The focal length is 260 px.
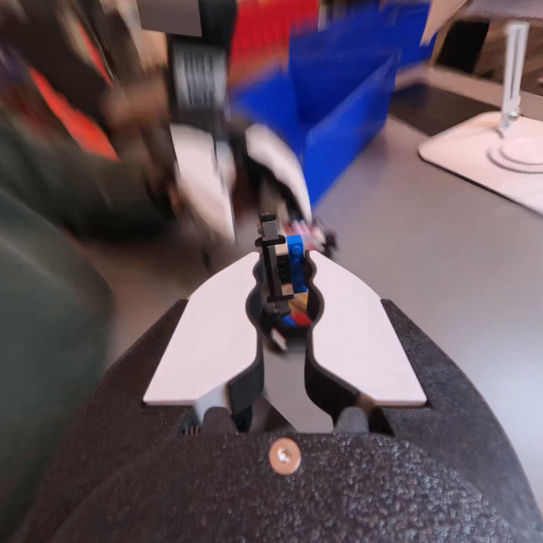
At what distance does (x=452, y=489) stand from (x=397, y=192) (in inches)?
13.96

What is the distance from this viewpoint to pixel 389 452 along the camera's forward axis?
0.160ft

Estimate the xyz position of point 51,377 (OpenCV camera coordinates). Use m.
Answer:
(-0.182, 0.087, 0.230)

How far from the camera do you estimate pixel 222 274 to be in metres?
0.110

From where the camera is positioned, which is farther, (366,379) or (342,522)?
(366,379)

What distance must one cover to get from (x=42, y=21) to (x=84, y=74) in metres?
0.177

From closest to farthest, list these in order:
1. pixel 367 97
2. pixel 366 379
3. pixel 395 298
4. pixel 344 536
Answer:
pixel 344 536 → pixel 366 379 → pixel 395 298 → pixel 367 97

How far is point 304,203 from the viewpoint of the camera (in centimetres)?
17.1

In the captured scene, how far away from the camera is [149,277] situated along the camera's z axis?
34.1 cm

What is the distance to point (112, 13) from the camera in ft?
4.043

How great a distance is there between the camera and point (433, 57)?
2046 mm

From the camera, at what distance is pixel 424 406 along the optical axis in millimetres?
60

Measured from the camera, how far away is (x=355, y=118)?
0.346 m

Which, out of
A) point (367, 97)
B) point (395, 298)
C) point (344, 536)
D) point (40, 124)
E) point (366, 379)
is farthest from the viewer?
point (40, 124)

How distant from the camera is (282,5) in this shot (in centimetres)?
67.3

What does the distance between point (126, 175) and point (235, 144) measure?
6.79 inches

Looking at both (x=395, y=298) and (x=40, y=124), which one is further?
(x=40, y=124)

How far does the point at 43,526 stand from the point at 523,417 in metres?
0.255

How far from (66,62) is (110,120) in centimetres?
44.5

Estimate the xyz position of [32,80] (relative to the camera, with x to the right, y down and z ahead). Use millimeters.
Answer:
(-799, -646, 932)

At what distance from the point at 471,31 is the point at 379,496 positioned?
9.417 feet

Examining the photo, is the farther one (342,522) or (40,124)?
(40,124)

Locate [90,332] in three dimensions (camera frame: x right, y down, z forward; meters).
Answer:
(-0.180, 0.061, 0.276)
